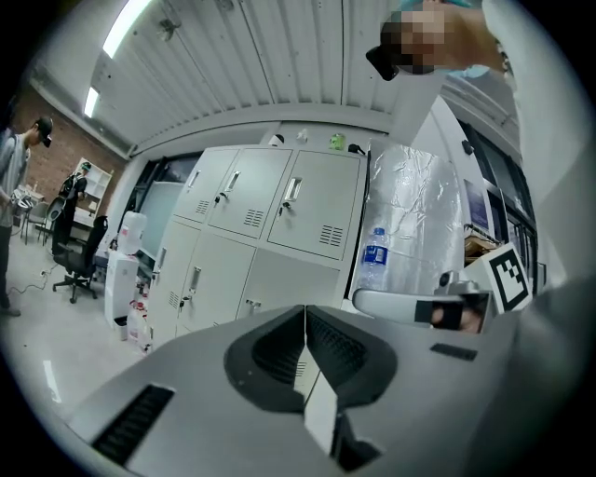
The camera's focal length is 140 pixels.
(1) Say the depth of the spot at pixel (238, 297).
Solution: about 440 millimetres
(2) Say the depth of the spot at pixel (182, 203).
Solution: about 600 millimetres
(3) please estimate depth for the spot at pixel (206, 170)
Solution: about 629 millimetres
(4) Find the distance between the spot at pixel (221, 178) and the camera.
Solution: about 591 millimetres
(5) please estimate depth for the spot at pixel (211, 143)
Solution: about 1602 millimetres
